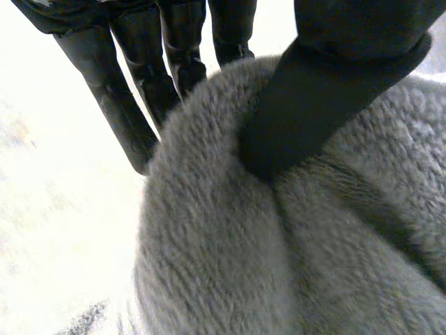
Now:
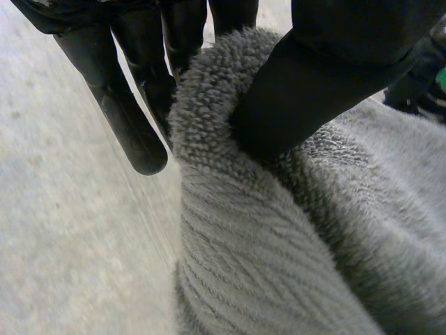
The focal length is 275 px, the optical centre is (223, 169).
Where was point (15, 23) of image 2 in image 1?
out of view
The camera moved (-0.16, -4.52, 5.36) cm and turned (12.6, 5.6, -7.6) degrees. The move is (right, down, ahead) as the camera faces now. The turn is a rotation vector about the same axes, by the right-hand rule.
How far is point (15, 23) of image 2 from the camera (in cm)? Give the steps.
Match in image 1: out of view, so can't triangulate
Depth ≈ 48.7 cm
